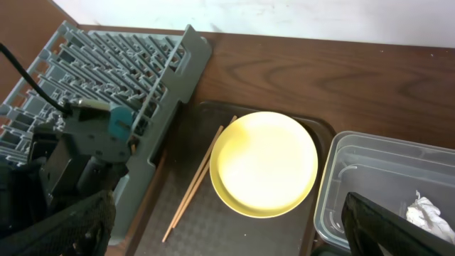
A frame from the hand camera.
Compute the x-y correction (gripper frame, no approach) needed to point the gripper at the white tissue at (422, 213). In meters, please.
right 0.252 metres; down 0.152 metres
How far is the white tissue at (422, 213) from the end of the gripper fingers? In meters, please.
0.330 metres
